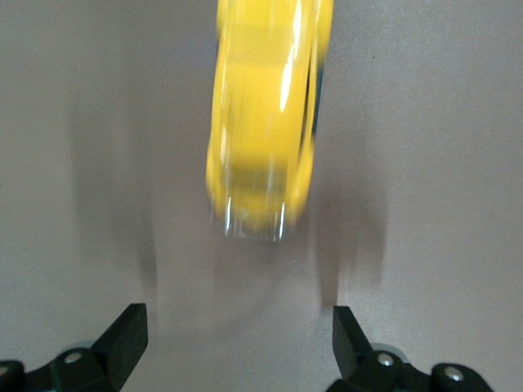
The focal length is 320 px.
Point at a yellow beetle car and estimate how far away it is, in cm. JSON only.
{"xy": [273, 41], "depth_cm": 10.1}
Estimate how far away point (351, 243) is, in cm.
15.1
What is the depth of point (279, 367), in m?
0.164
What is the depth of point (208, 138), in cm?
15.2
